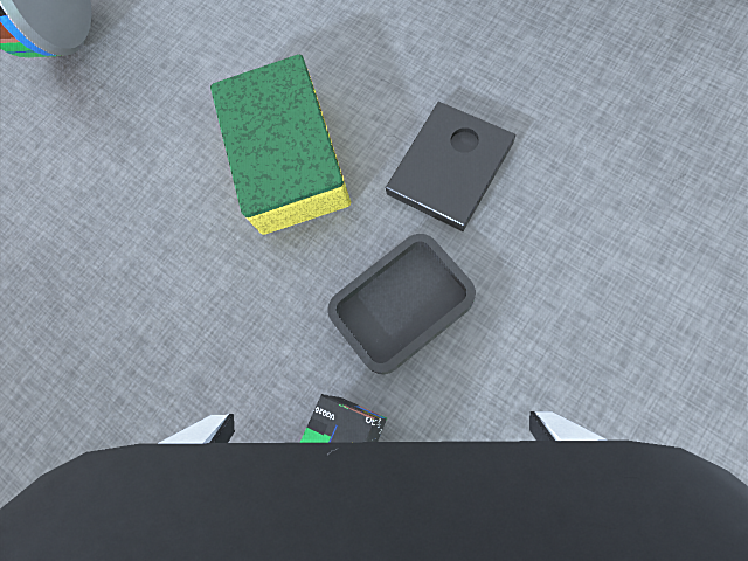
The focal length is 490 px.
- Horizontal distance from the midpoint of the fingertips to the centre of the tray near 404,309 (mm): 59
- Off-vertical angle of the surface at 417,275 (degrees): 90
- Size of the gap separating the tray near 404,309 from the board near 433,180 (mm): 15
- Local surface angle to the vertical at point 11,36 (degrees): 1
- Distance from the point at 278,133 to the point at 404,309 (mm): 117
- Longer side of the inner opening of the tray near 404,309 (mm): 61
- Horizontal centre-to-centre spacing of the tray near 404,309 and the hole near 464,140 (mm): 100
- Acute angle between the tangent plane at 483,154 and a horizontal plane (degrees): 0
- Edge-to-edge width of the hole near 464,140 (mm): 16
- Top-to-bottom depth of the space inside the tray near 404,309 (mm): 8
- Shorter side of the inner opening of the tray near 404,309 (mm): 40
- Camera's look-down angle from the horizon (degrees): 74
